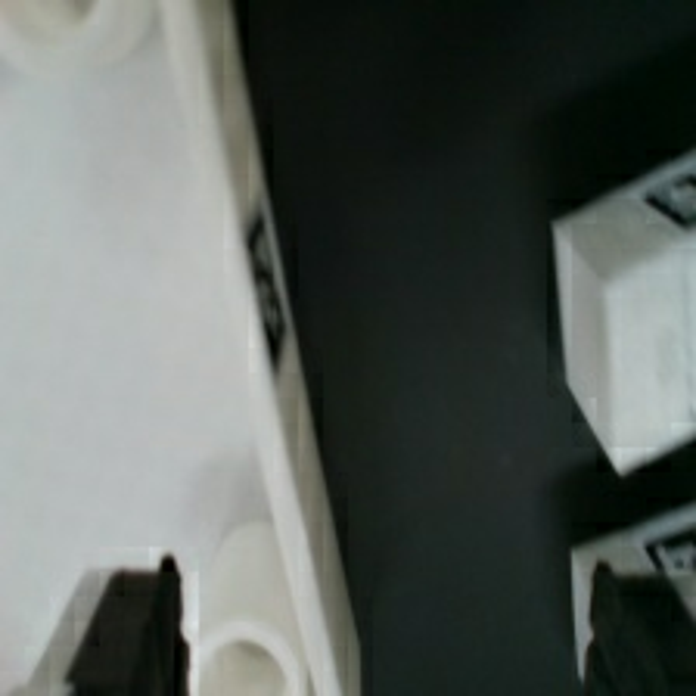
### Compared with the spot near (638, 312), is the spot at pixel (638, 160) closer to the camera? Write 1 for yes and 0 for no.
0

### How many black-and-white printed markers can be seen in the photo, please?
Three

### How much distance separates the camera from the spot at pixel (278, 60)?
126 mm.

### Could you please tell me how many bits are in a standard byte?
Eight bits

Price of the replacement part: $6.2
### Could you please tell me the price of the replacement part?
$6.2

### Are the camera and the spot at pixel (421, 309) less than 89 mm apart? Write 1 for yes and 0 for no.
0

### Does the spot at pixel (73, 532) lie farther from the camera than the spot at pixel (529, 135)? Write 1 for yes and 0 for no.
1

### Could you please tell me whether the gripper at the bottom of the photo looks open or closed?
Open

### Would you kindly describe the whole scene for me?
A large white panel with raised, hollow round posts fills the left side, resting on a dark surface. White, angular pieces with printed markers sit along the right edge. Dark parts of a gripper show at the bottom of the slightly blurry view.

